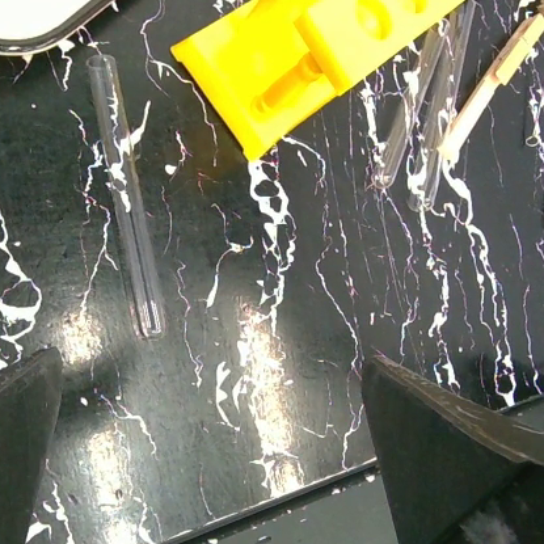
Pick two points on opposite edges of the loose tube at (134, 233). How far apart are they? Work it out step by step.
Real span ≈ 15.3 cm
Edges: (101, 53), (153, 337)
Span in the image = √((153 − 101)² + (337 − 53)²) = 289 px
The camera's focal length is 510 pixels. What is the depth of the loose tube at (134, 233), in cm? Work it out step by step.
Distance from the camera = focal length × real span ÷ span in the image = 510 × 15.3 ÷ 289 = 27.0 cm
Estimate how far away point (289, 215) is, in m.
0.317
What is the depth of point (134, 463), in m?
0.263
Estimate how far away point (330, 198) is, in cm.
33.2
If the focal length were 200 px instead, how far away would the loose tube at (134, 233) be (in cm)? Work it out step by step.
Distance from the camera = focal length × real span ÷ span in the image = 200 × 15.3 ÷ 289 = 10.6 cm
